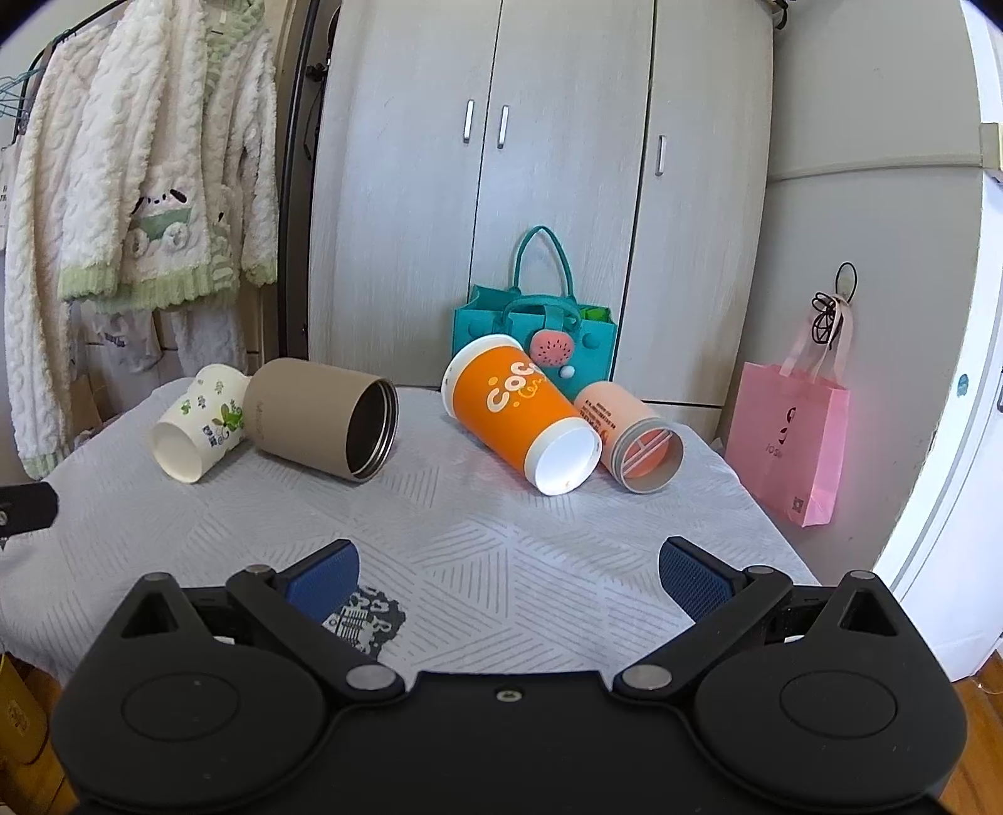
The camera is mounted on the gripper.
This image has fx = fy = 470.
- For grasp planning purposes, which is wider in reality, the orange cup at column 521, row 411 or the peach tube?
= orange cup
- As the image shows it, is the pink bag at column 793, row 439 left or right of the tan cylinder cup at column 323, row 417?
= right
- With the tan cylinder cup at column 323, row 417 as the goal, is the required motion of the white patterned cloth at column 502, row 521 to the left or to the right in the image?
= left
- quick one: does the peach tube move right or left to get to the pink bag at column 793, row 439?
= right
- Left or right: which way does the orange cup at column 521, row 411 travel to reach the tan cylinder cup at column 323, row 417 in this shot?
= left
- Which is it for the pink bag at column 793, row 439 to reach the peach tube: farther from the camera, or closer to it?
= closer
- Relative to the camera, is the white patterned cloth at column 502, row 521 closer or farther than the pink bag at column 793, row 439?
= closer
